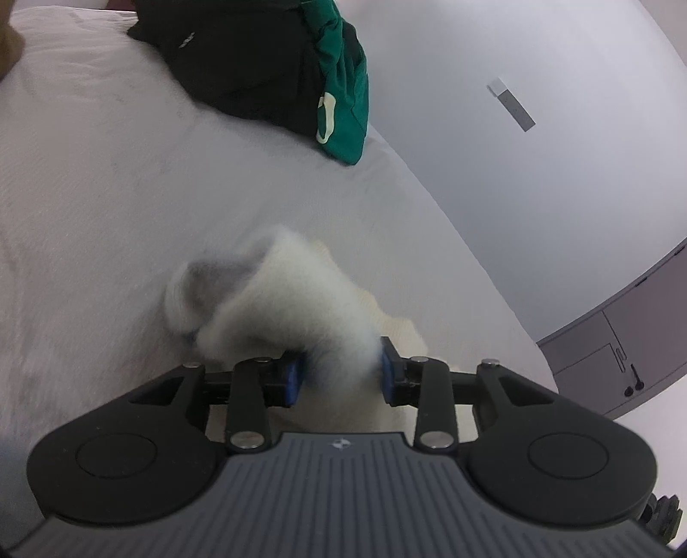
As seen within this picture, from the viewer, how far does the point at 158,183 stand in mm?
315

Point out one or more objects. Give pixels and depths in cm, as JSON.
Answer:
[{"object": "pale bedspread", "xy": [107, 214], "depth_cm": 25.0}]

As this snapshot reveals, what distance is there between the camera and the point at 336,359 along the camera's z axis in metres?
0.11

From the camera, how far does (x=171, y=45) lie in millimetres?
340

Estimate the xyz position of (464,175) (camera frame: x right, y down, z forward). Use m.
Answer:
(0.666, -0.485, 1.695)

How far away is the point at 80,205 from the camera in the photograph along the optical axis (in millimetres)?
227

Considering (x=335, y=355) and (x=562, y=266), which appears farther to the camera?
(x=562, y=266)

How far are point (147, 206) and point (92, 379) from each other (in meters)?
0.20

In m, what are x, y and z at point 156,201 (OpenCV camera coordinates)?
(-0.214, -0.066, 0.304)

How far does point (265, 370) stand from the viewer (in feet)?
0.31

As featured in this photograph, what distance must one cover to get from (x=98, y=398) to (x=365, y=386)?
20.6 centimetres

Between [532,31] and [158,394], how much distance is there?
2.06m

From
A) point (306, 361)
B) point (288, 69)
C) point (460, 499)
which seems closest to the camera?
point (460, 499)

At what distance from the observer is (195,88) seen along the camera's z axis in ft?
1.29

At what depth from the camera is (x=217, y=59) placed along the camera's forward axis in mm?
379

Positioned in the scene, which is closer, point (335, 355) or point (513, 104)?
point (335, 355)

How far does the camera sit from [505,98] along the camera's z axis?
144.7 cm

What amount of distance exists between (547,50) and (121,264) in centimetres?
202.5
